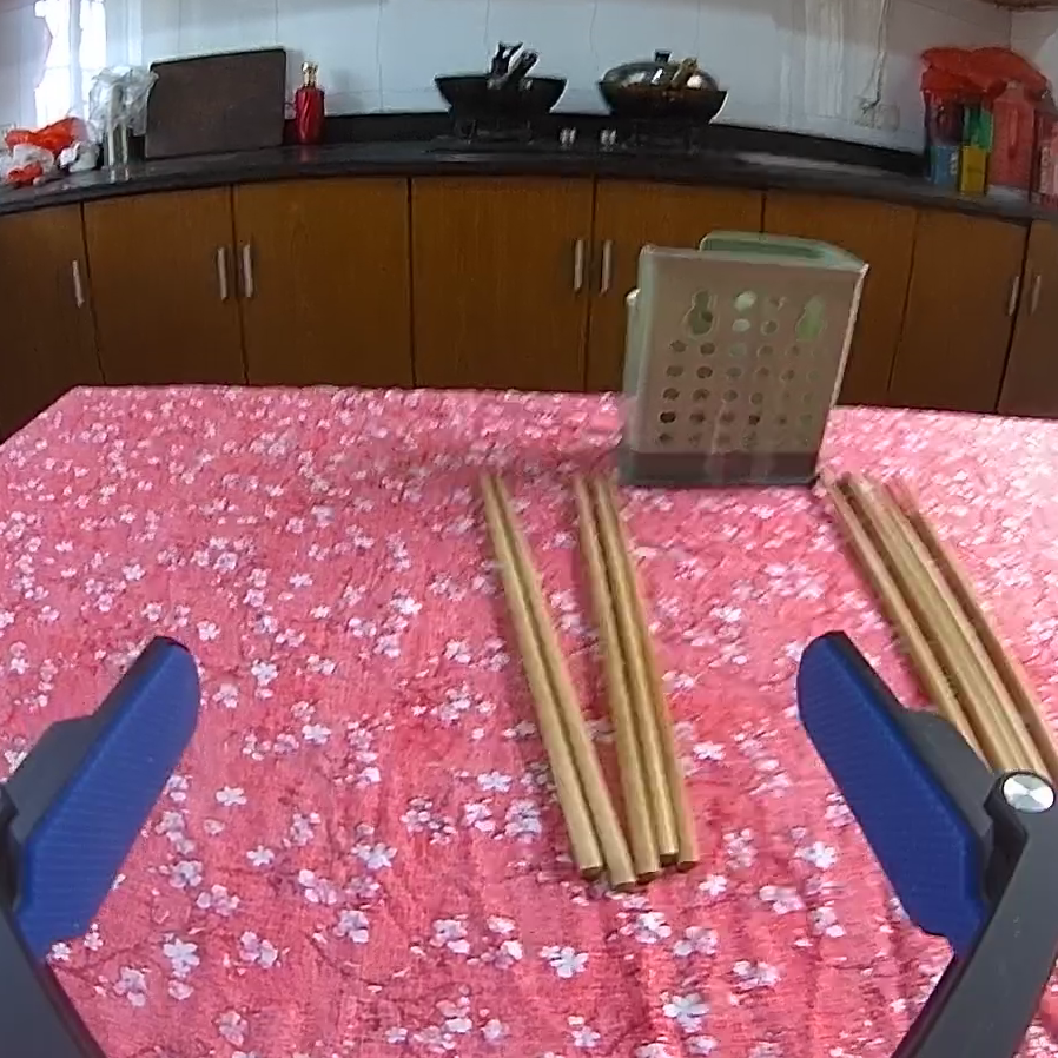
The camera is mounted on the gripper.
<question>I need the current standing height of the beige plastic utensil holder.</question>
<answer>Approx. 14.1 centimeters.</answer>
